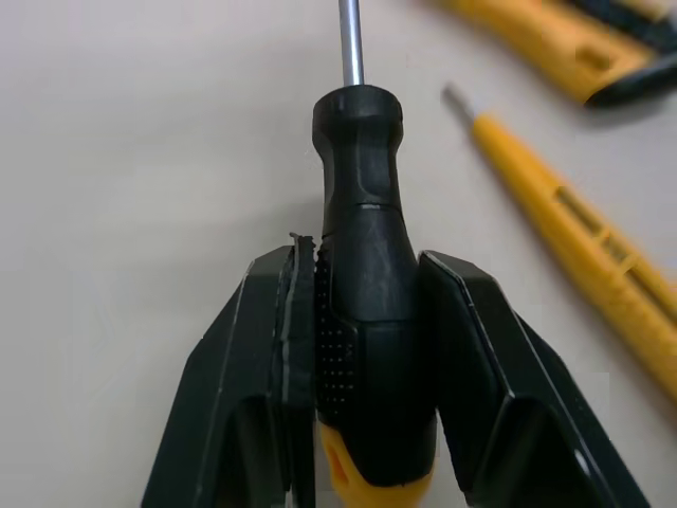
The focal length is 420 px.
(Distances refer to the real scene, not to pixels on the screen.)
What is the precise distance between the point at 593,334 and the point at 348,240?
0.09 meters

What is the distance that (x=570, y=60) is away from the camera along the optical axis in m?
0.14

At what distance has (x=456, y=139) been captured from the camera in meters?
0.14

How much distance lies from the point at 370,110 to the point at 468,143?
2.32 inches

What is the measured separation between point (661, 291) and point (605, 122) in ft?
0.21

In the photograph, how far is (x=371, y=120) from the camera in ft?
0.32

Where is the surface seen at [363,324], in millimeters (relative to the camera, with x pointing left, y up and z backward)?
(-5, -14, -76)

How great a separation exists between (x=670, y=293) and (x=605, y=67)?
0.254ft

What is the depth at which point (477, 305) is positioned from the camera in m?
0.07

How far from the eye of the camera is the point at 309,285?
0.07 metres

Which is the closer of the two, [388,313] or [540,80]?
[388,313]

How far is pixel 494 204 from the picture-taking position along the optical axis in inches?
5.36

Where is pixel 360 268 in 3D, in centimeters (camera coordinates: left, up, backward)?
(-0.4, -0.4, -8.3)

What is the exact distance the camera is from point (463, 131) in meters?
0.14

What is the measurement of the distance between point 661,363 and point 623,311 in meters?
0.02

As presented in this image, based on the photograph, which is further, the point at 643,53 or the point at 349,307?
the point at 643,53

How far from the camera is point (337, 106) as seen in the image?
0.322ft

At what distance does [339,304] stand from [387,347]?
0.042 ft

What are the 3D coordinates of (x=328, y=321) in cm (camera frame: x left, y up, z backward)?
(0.2, -1.4, -8.2)

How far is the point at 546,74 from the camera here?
14.8 centimetres
